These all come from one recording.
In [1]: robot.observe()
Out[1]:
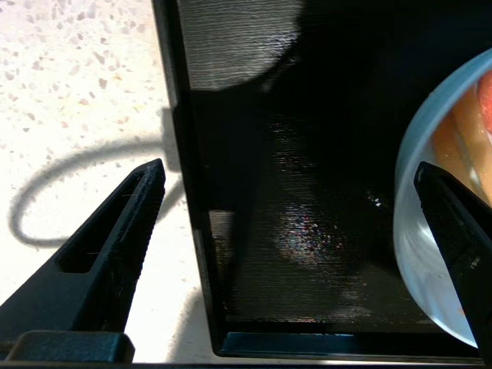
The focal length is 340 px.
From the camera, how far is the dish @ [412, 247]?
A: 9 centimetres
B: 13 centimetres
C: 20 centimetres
B
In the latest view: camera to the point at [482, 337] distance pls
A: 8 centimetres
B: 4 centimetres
A
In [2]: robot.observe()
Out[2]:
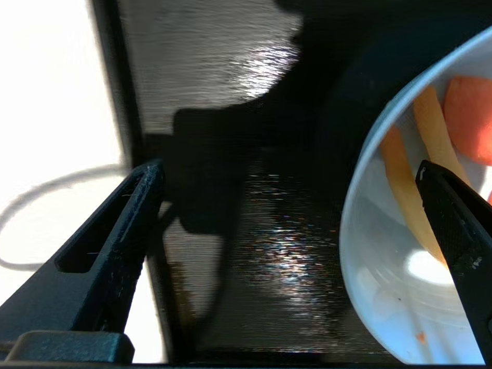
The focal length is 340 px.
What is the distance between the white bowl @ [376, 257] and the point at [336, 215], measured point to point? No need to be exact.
3 centimetres
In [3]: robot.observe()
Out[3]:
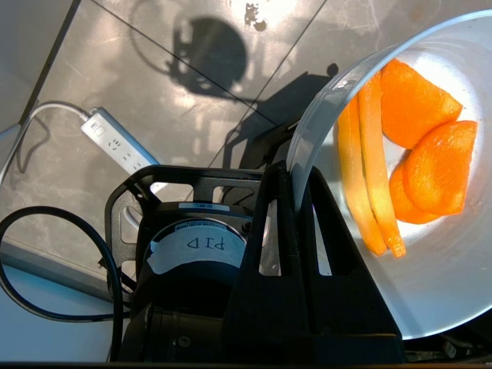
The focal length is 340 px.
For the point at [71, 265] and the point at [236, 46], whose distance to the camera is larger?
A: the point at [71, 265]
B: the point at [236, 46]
A
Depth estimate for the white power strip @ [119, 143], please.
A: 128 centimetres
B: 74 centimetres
B
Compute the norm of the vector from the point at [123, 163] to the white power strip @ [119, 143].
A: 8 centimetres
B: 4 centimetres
B
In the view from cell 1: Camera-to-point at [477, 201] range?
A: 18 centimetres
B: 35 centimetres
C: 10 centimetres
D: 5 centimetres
C
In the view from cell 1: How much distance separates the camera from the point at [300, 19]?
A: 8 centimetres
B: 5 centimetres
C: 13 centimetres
C
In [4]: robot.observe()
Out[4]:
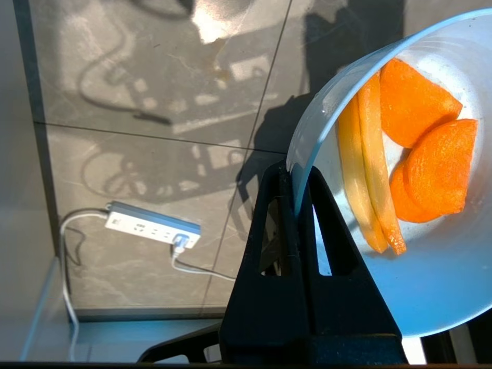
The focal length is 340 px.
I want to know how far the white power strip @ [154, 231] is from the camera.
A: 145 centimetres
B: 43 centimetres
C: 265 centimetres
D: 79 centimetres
D
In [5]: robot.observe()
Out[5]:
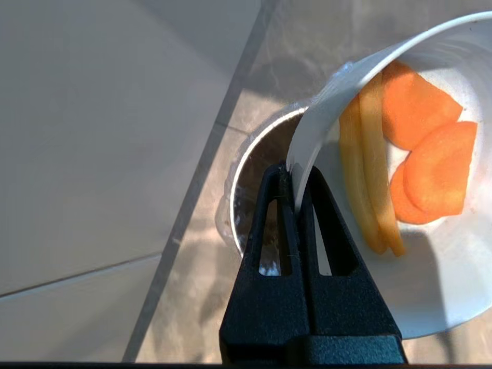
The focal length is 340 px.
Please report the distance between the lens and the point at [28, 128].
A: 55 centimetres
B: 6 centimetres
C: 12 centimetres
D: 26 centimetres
D
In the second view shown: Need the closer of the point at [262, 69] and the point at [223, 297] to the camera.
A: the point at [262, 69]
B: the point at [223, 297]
A
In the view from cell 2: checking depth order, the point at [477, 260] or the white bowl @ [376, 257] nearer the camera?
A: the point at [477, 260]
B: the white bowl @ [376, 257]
A
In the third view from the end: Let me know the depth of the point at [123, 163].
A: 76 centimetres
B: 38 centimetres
A
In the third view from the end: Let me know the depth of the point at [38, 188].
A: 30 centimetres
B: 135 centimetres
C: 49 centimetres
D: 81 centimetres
D
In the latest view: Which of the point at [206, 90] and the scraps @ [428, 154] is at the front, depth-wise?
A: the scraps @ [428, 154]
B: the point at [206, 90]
A
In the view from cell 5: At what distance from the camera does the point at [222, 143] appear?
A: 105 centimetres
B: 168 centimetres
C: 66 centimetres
C
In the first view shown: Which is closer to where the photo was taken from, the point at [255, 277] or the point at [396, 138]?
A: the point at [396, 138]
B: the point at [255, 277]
A
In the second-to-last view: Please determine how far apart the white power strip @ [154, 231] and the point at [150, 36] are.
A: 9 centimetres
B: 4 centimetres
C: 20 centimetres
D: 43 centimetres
D
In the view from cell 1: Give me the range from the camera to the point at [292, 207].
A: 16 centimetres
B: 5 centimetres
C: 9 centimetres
A
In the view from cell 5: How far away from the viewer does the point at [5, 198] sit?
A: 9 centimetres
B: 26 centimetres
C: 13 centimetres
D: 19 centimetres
B
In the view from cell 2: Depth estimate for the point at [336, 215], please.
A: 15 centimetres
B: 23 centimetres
A
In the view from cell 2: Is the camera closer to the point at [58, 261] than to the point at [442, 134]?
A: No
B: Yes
B
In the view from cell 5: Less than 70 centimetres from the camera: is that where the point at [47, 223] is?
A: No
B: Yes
B
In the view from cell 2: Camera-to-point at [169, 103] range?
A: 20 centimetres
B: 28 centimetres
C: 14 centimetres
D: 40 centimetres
C
